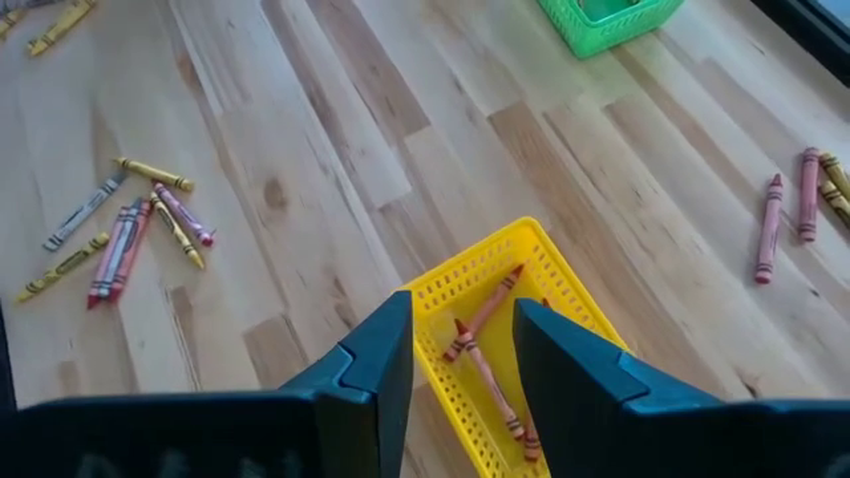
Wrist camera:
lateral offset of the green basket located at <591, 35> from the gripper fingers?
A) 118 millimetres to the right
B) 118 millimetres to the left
A
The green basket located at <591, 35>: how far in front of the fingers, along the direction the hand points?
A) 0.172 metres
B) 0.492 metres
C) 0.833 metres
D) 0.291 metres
D
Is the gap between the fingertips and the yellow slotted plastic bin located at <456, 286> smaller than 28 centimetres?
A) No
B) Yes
B
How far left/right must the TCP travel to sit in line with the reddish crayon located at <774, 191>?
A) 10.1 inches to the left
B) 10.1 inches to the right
B
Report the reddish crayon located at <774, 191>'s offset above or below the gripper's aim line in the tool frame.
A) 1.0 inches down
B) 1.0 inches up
A
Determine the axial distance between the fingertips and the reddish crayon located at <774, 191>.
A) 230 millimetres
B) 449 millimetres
A
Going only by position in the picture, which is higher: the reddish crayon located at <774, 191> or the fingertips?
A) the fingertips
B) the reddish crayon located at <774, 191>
B
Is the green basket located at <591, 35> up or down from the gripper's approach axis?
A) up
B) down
A
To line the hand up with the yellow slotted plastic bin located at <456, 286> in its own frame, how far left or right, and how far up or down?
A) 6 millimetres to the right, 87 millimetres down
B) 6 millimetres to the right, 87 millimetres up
A
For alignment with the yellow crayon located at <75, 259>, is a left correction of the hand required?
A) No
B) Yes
B
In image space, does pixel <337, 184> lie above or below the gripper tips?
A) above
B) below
A
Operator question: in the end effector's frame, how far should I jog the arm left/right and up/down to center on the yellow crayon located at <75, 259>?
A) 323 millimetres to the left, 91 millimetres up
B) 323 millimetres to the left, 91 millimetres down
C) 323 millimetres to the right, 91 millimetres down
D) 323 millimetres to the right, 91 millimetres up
B
